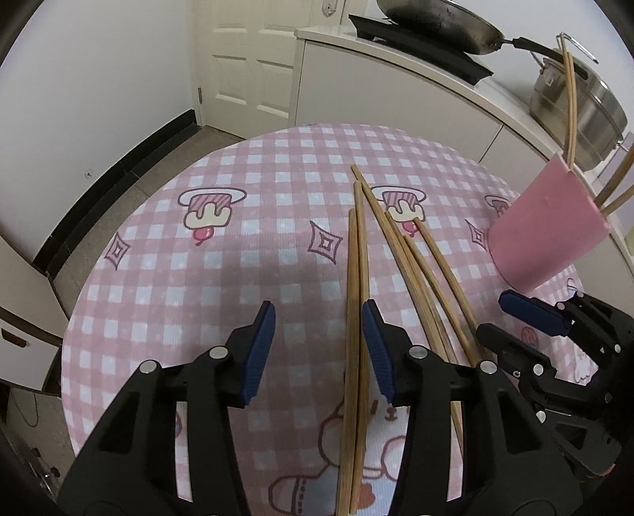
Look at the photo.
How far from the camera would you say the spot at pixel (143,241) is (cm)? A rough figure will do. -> Its depth is about 14 centimetres.
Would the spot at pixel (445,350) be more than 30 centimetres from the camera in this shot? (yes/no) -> no
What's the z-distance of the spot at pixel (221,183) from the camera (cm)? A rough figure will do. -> Depth: 18 centimetres.
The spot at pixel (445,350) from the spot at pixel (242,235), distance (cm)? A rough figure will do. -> About 15 centimetres, straight-line.
